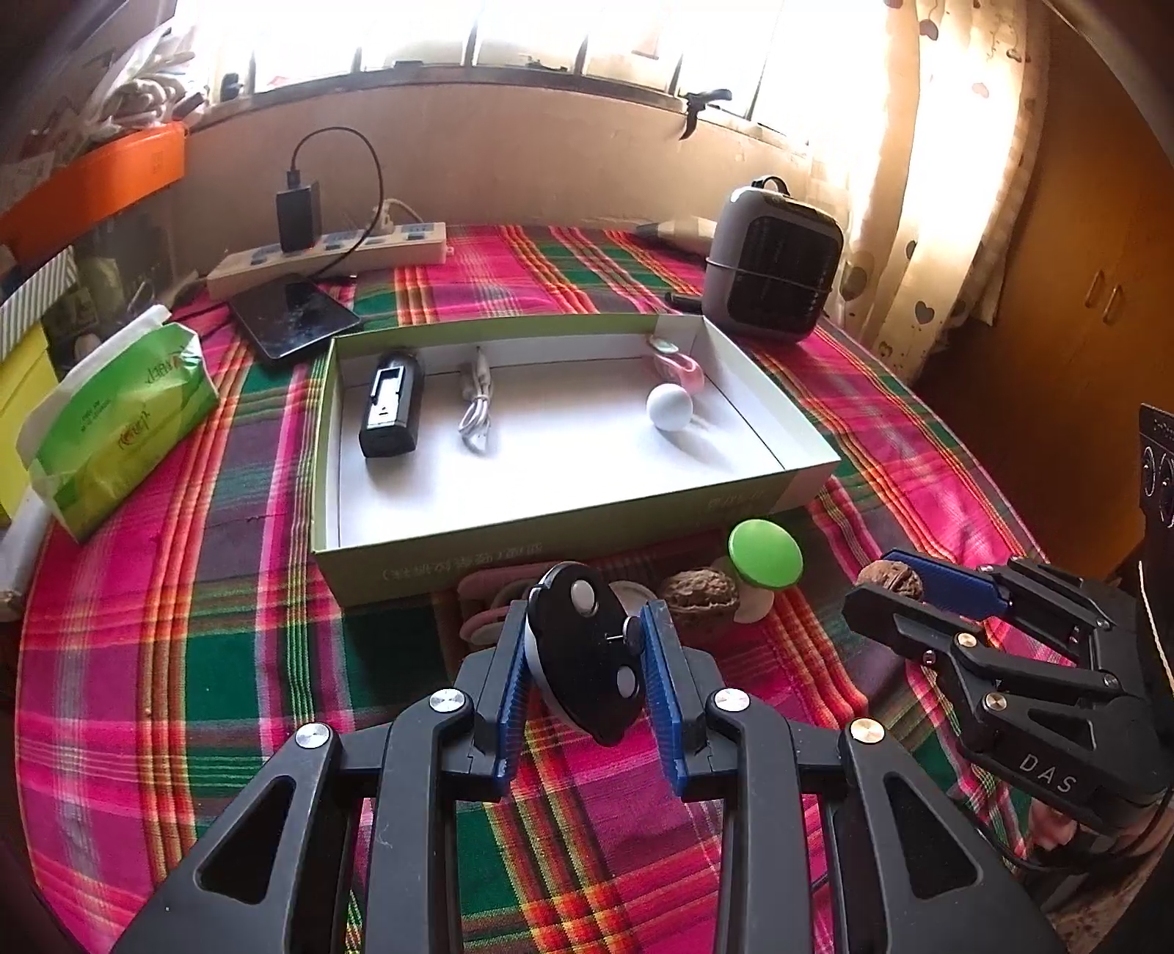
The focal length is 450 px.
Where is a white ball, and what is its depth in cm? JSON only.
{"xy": [670, 405], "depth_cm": 23.8}
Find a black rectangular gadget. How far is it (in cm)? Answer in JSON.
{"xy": [287, 319], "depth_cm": 26.4}
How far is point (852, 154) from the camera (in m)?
0.383
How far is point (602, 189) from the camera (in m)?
0.517
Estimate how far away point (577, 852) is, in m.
0.111
